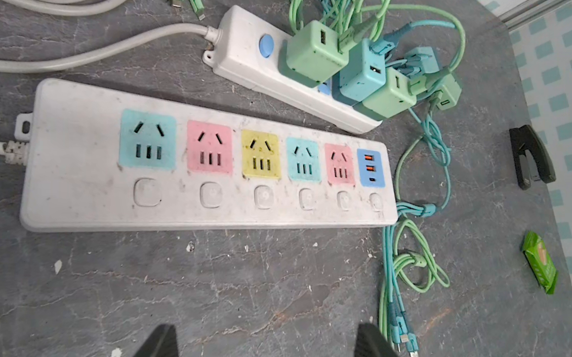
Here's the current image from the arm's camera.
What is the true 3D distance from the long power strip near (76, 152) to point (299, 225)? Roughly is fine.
16 cm
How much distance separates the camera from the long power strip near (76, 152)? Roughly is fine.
18 cm
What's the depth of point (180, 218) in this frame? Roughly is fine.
21 cm
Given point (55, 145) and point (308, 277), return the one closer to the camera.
point (55, 145)
